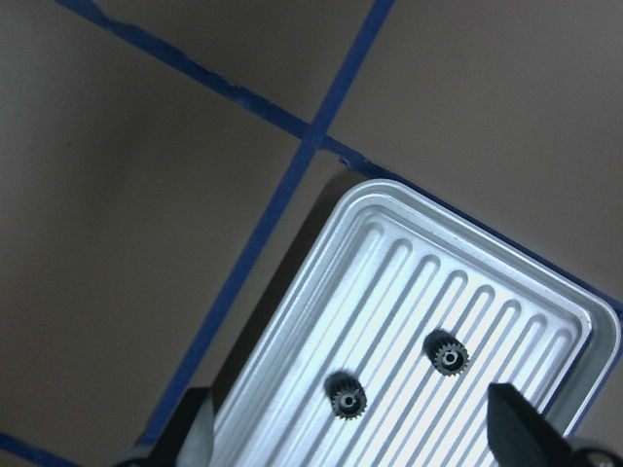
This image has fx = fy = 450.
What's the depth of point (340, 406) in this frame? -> 27.4 centimeters.
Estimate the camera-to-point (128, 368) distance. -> 26.6 centimeters.
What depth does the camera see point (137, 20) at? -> 24.3 centimeters.
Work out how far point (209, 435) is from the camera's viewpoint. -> 14.3 centimeters.
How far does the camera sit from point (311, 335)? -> 27.2 centimeters.
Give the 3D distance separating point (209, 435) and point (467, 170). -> 20.5 centimeters.
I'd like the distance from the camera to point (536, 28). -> 26.5 centimeters.
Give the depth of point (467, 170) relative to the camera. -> 27.1 centimeters.
